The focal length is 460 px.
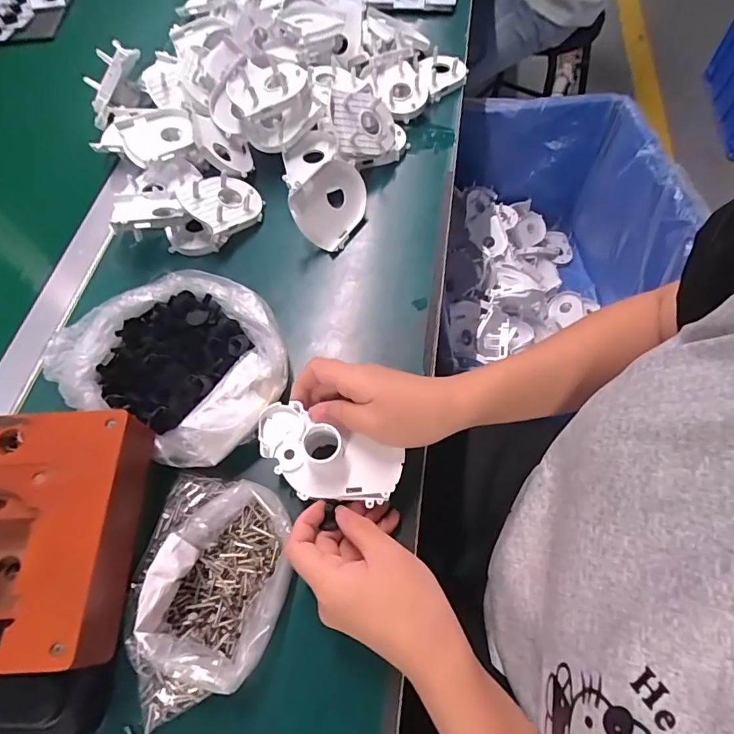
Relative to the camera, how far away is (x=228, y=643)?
302mm

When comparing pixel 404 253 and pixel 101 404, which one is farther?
pixel 404 253

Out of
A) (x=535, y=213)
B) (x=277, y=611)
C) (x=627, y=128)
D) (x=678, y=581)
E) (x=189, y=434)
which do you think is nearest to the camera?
(x=678, y=581)

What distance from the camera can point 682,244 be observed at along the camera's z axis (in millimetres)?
643

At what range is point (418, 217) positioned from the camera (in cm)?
48.4

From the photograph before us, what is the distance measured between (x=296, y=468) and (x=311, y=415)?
40mm

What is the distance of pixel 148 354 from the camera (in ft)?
1.249

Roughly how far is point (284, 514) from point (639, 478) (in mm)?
230

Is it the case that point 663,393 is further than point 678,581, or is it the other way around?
point 663,393

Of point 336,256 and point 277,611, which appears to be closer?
point 277,611

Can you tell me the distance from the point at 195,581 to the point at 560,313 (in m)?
0.773

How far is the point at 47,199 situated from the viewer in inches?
36.41

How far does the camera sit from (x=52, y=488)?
290 millimetres

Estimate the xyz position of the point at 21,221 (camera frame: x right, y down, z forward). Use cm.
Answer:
(-68.7, -28.9, 92.3)

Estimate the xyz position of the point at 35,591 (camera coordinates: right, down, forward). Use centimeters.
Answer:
(-19.0, 12.9, 26.3)

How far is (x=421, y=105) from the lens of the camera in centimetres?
53.2

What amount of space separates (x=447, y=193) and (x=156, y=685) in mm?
493

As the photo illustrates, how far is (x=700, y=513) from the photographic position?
0.201 meters

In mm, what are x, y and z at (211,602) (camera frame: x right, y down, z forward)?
(-107, 163, 313)

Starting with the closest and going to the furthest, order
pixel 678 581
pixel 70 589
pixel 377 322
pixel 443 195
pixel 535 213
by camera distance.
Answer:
pixel 678 581 < pixel 70 589 < pixel 377 322 < pixel 443 195 < pixel 535 213

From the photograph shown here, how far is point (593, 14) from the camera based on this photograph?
1.011 meters

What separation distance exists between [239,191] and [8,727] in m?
0.455

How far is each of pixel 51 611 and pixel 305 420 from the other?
7.21 inches
